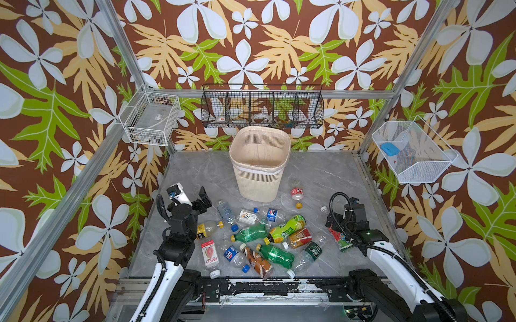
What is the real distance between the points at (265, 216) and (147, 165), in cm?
64.2
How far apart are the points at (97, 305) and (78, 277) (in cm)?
15.2
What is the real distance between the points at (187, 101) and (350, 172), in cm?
96.9
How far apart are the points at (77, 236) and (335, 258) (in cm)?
92.3
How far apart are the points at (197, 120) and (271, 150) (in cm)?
44.7
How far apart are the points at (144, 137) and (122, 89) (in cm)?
21.6
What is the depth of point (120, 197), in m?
0.79
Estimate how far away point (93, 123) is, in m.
0.65
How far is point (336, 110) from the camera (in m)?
1.04
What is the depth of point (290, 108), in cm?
98.4
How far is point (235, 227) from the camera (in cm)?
88.2
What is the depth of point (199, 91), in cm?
93.6
